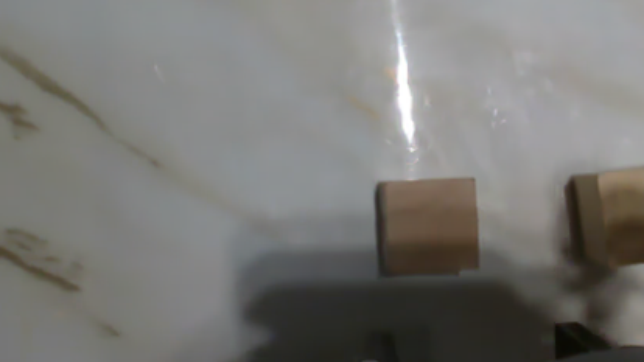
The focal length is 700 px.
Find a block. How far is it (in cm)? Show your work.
Position in the image: (428, 210)
Opposite edges: (378, 226), (478, 226)
Apparent size = 478 − 378 = 100 px
Real size ≈ 3.2 cm
Depth = focal length × real size ÷ apparent size = 700 × 3.2 ÷ 100 = 22.4 cm
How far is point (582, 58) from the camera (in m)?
0.253
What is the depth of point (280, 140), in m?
0.253
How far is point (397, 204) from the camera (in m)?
0.222
